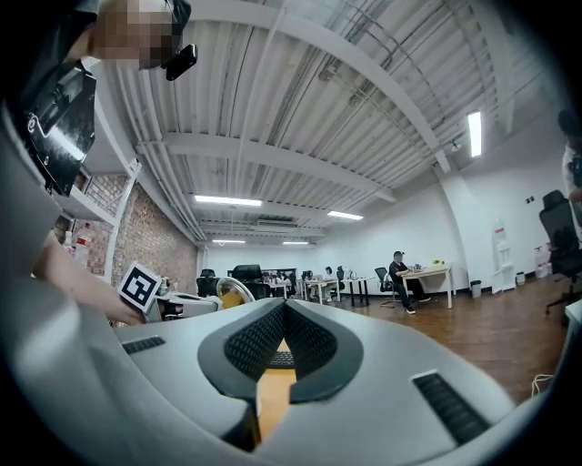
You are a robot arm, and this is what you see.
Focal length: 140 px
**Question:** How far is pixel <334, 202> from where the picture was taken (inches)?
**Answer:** 144.0 inches

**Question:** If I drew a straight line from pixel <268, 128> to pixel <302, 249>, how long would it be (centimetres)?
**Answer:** 484.4 centimetres

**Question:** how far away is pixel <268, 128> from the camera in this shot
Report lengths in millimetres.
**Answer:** 1599 millimetres

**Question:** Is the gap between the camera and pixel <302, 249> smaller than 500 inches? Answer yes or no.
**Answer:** Yes

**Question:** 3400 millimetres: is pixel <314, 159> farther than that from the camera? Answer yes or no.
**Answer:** No

